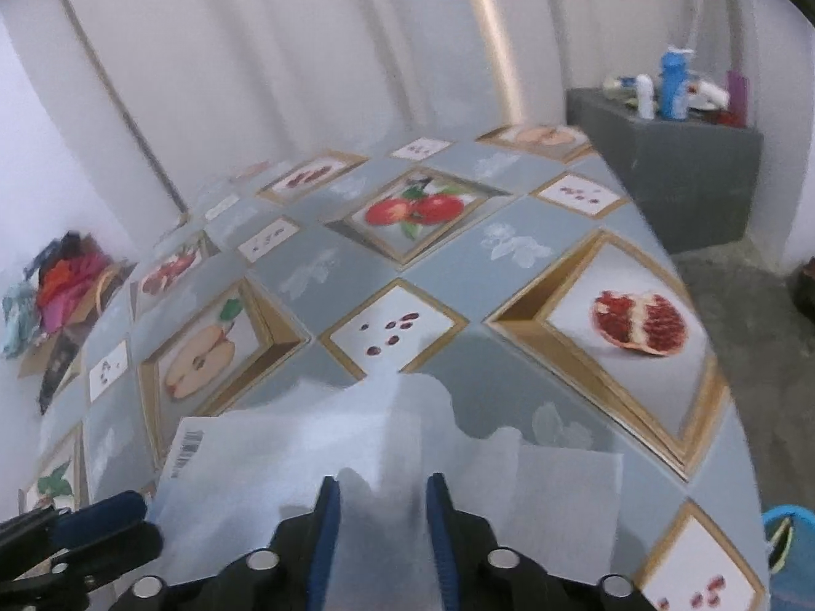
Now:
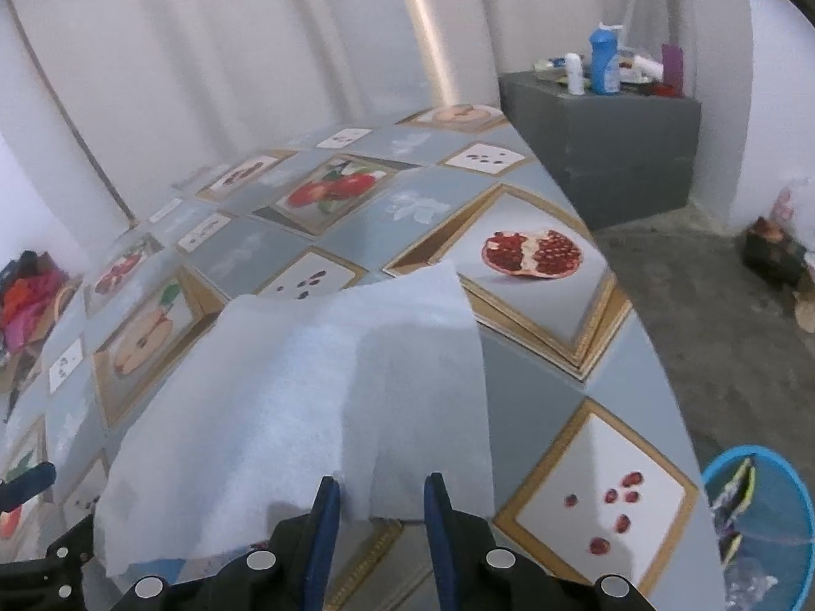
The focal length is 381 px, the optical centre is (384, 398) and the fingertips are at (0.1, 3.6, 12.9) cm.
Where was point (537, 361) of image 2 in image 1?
[648, 454]
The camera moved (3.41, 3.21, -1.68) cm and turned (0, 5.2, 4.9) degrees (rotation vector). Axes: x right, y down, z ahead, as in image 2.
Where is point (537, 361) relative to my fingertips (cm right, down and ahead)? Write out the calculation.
In image 1: (648, 454)
Lens distortion: too large to triangulate
Depth ≈ 16.2 cm
Right of the camera ≈ 6.9 cm
Down from the camera ≈ -1.7 cm
From the fingertips = (right, down, depth) - fingertips = (6.9, -1.7, 16.2) - (0.1, 3.6, 12.9) = (6.8, -5.3, 3.3) cm
Would the fingertips close on that exact spot? no
